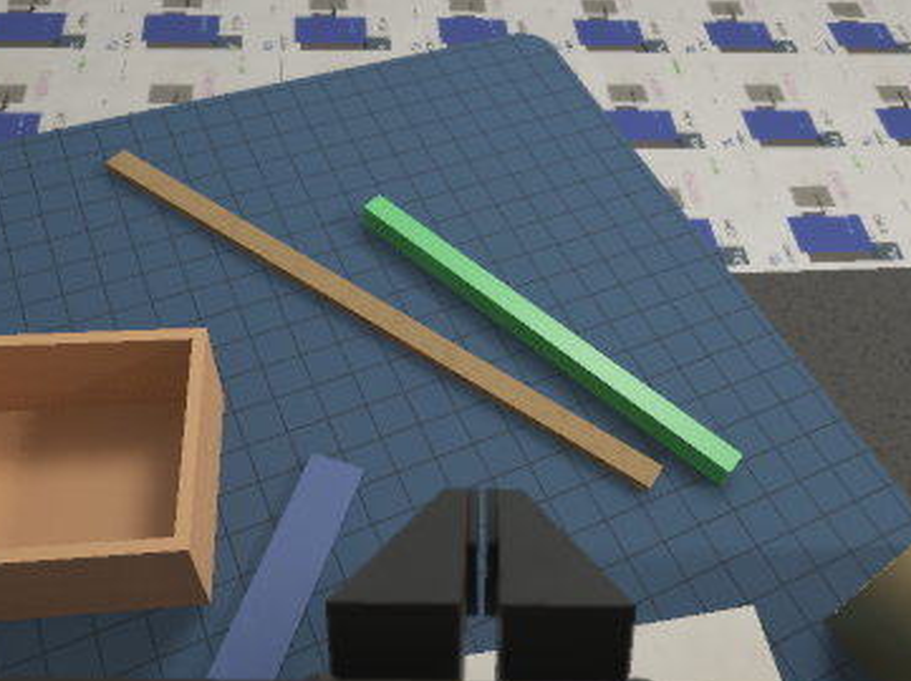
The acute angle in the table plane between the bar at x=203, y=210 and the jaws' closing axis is 32 deg.
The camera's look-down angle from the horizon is 54 deg.
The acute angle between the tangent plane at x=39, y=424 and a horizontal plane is 1 deg.
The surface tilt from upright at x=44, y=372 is 0 deg.
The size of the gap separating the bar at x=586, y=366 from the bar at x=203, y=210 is 0.4 in.
